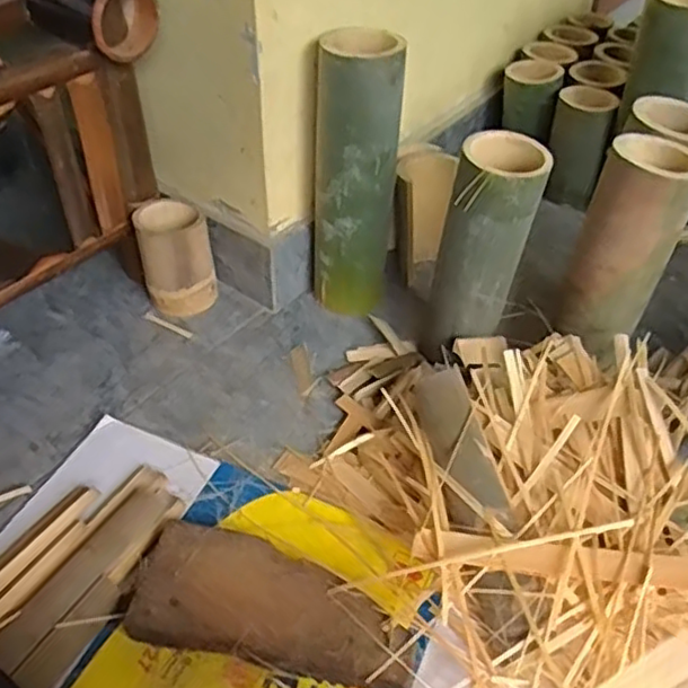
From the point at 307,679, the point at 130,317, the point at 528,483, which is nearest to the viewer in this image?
the point at 307,679

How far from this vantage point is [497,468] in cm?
67.5

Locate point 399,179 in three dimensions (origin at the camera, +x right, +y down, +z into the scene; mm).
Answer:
(70, -205, 904)

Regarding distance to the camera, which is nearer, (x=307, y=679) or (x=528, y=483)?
(x=307, y=679)

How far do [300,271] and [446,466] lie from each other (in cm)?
37.2

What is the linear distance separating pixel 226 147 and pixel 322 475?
1.313 ft

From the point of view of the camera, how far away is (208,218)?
0.89 m

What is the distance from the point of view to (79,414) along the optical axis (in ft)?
2.63

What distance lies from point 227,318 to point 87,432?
0.764 feet

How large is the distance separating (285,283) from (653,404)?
46.3 cm

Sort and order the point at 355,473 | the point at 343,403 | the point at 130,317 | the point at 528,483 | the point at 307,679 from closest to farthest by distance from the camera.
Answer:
the point at 307,679
the point at 528,483
the point at 355,473
the point at 343,403
the point at 130,317

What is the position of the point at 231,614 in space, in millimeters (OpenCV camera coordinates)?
(-93, 223, 599)

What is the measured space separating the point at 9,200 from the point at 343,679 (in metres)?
0.96

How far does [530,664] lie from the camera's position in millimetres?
573

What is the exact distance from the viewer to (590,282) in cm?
75.1

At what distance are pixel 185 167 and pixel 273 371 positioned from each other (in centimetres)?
29.1

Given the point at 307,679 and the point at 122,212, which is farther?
the point at 122,212

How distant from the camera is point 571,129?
1094mm

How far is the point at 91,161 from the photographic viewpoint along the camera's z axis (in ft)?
2.70

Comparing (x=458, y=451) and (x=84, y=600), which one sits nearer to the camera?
(x=84, y=600)

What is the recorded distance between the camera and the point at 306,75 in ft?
2.60

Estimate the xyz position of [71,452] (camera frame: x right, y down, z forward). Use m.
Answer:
(-0.284, 0.113, 0.756)

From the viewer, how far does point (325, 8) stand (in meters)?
0.79
